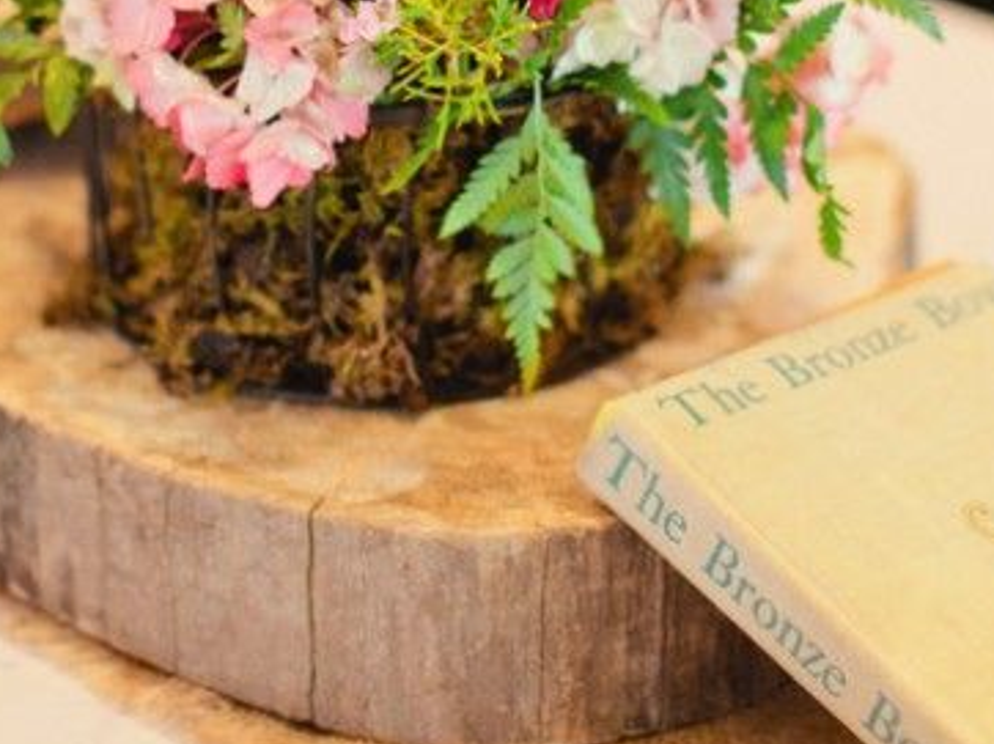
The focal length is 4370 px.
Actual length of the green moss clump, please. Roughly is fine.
It's 15 cm long.
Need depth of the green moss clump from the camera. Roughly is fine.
107 cm from the camera.
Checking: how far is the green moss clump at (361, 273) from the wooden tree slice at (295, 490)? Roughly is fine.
Estimated: 6 cm.
